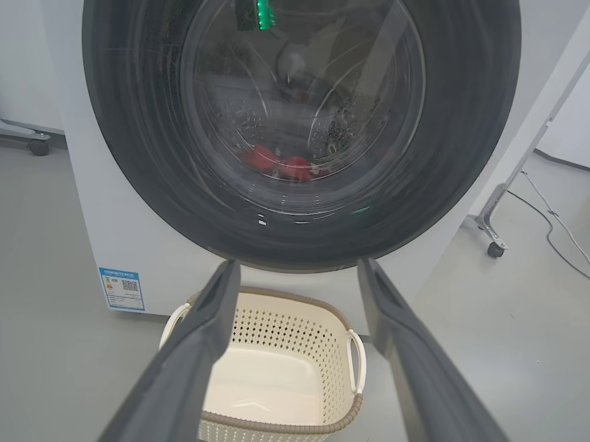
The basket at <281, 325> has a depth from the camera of 52 cm.
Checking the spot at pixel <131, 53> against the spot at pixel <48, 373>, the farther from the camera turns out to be the spot at pixel <48, 373>.
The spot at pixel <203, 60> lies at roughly 33 cm from the camera.
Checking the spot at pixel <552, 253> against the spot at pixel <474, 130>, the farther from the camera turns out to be the spot at pixel <552, 253>.
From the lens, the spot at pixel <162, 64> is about 31 cm away.
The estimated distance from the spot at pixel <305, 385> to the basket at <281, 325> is 10 cm.
